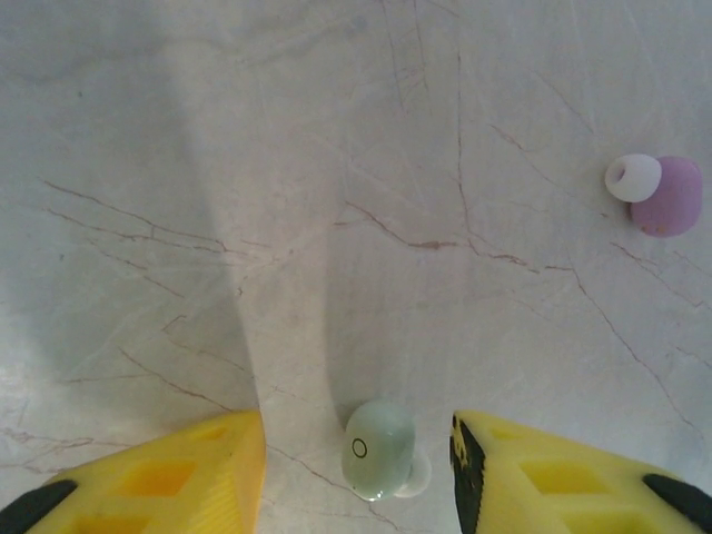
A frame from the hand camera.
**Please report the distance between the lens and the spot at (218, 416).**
about 8.6 cm

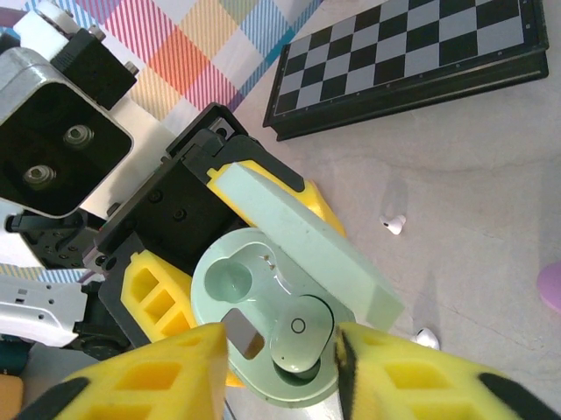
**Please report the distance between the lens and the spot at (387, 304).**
about 7.5 cm

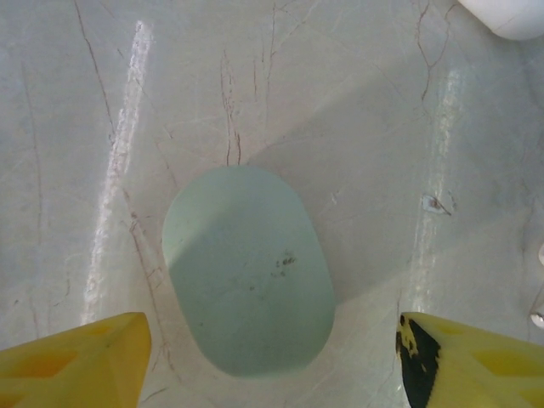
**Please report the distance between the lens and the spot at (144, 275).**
about 10.9 cm

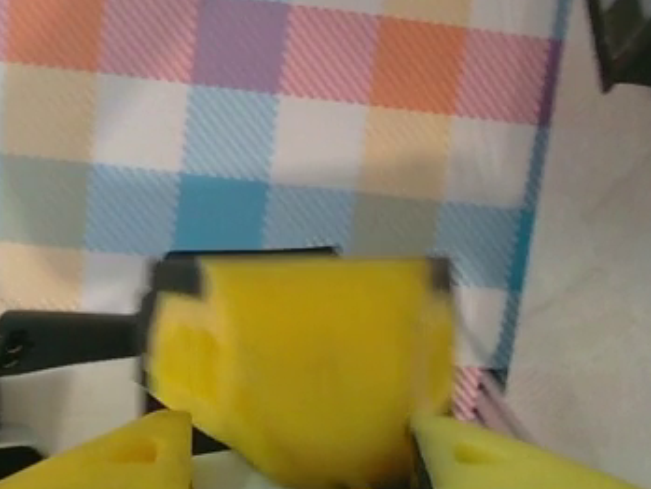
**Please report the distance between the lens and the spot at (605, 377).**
about 56.2 cm

